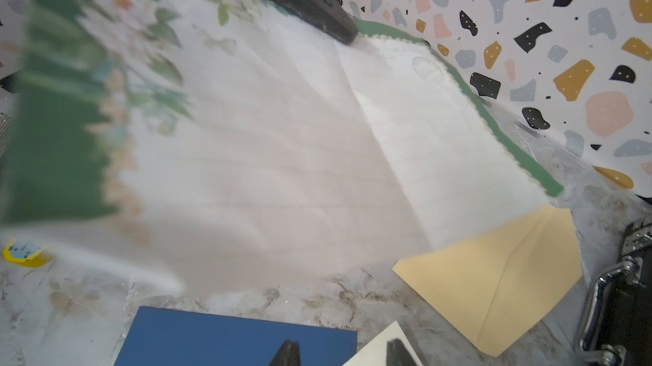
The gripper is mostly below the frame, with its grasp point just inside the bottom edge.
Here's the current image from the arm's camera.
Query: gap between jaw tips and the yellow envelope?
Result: roughly 10.5 inches
